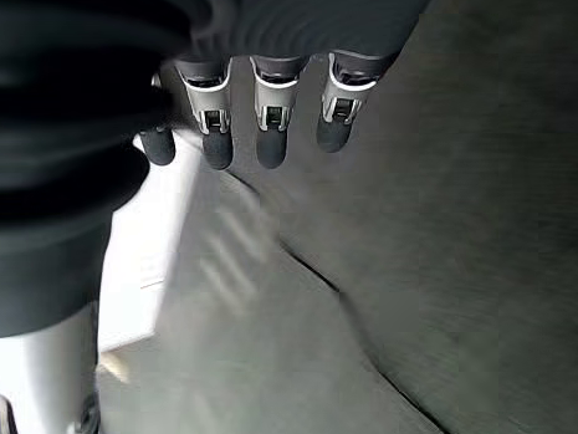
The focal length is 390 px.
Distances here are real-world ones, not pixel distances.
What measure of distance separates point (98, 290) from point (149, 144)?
9.8cm

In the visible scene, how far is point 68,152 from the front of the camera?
4.9cm

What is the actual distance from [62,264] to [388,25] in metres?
0.093

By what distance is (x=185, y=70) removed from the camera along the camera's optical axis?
0.465ft

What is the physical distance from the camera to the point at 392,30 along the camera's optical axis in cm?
10.1

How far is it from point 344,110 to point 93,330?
136 mm

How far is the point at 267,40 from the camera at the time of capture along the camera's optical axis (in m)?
0.094

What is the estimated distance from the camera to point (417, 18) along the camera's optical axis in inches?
4.05

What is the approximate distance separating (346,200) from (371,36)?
44.2 cm

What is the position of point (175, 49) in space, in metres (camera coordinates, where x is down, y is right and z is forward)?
(-0.030, -0.020, 0.068)

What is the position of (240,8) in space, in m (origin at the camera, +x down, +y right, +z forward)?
(-0.041, -0.010, 0.076)

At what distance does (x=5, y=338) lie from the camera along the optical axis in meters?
0.088

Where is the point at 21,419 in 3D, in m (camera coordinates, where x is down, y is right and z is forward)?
(0.060, -0.078, 0.107)

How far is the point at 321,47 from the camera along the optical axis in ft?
0.335

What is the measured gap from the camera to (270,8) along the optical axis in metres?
0.082

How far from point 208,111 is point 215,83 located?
0.023 metres

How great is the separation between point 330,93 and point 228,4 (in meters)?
0.106

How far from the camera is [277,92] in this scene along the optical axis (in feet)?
0.532
